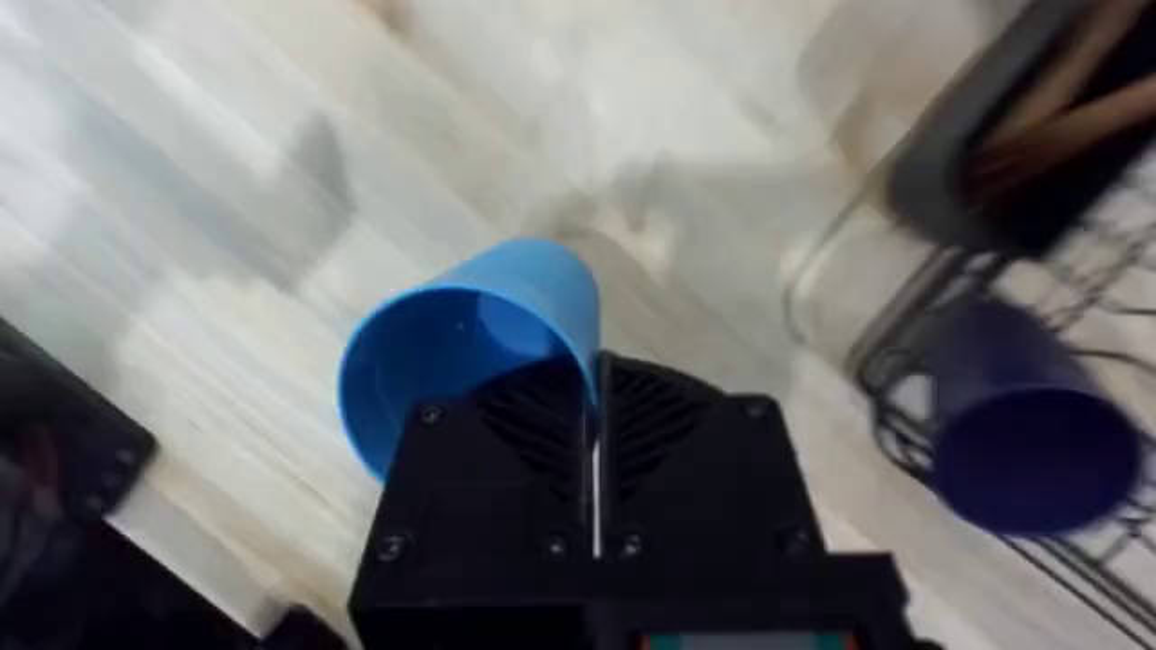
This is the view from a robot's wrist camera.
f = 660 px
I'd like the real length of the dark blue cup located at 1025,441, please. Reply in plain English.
Based on the photo, the length of the dark blue cup located at 1025,441 is estimated at 98 millimetres.
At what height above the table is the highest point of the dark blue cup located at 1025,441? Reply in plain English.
The top of the dark blue cup located at 1025,441 is 129 millimetres above the table.
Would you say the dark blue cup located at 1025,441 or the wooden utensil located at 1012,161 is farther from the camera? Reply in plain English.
Comparing the dark blue cup located at 1025,441 with the wooden utensil located at 1012,161, the object at greater depth is the dark blue cup.
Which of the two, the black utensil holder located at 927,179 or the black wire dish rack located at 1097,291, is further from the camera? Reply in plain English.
In terms of distance to the camera, between the black utensil holder located at 927,179 and the black wire dish rack located at 1097,291 the larger belongs to the black wire dish rack.
